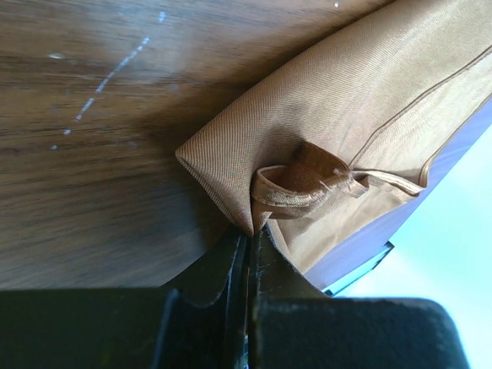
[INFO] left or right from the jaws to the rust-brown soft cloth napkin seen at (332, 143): Right.
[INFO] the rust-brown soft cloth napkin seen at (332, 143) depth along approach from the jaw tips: 4 cm.
